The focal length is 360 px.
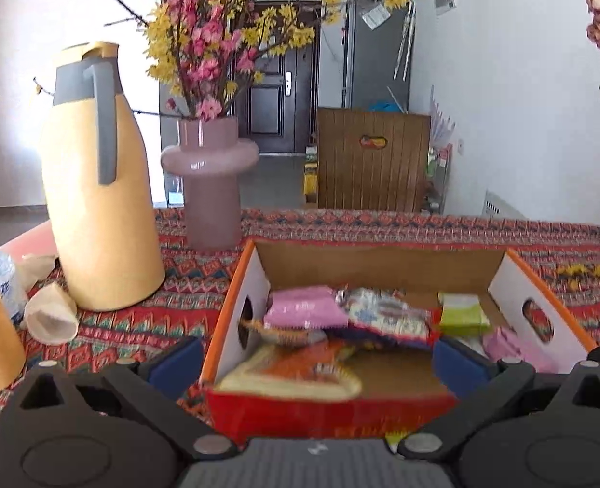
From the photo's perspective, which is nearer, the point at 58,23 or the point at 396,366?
the point at 396,366

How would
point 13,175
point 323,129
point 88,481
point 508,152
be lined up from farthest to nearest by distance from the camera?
point 13,175 → point 508,152 → point 323,129 → point 88,481

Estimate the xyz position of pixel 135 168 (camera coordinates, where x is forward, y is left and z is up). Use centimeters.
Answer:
(36.9, 18.6, 8.5)

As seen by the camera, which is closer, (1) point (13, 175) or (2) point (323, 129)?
(2) point (323, 129)

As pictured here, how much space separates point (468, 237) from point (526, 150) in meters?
0.875

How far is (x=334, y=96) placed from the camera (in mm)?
4300

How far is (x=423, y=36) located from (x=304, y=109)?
7.759 feet

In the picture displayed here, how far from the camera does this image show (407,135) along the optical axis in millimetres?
1154

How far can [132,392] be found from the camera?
0.074m

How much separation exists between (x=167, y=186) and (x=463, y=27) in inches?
95.91

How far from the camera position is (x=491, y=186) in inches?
58.38

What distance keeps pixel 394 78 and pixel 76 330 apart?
3.055 metres

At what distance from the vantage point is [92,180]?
1.074 ft

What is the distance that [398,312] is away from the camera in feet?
1.128

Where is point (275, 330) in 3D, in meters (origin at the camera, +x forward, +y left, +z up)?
(0.307, 0.022, -0.075)

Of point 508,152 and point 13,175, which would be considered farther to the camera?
point 13,175

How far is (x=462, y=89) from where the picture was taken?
175.4 cm

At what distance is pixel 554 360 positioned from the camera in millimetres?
273

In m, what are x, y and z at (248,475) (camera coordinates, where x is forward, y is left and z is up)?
(0.050, 0.009, -0.038)

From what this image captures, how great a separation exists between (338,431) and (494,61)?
1738mm

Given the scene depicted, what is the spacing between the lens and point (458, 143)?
1856 mm

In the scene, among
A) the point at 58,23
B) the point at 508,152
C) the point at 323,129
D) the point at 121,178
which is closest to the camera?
the point at 121,178

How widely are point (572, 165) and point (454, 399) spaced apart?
109.3 centimetres
